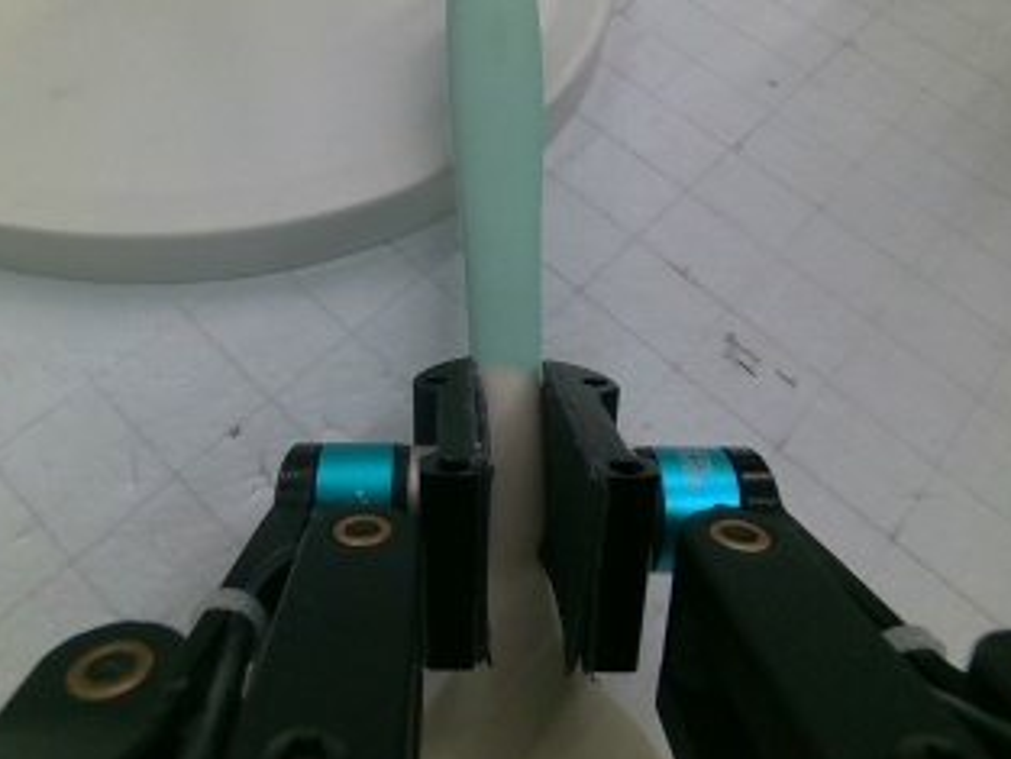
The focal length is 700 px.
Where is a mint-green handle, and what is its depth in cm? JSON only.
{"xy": [502, 75], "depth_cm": 10.7}
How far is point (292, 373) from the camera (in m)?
0.12
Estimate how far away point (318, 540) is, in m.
0.07
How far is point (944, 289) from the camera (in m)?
0.15
